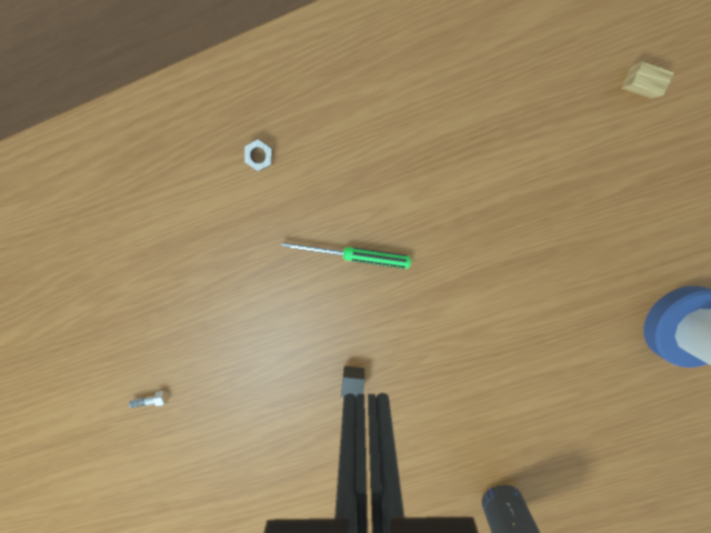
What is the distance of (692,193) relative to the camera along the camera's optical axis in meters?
0.365

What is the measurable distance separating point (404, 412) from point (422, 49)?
39.9 cm

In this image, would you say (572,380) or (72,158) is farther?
(572,380)

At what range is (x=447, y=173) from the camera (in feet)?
1.200

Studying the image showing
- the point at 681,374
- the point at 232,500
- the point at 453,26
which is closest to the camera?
the point at 453,26

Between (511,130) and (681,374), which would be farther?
(681,374)

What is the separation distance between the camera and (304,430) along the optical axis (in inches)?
17.63

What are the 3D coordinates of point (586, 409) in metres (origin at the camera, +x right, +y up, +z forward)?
(0.279, -0.173, 0.431)

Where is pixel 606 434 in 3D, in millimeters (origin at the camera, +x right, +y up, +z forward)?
(309, -208, 439)

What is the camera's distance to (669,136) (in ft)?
1.154

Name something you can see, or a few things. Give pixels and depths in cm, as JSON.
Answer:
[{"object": "screwdriver", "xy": [362, 255], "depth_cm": 37.4}, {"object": "bolt", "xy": [151, 400], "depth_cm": 42.8}, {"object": "block", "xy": [352, 380], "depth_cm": 40.0}, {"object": "nut", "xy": [251, 159], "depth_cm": 35.6}]

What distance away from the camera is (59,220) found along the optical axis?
38.8cm

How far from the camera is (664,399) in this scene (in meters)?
0.425

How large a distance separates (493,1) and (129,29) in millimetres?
1281

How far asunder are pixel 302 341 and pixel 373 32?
0.329 meters

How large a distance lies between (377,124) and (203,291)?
0.263m

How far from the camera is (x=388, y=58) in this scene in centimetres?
34.0

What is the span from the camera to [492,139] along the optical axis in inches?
14.03
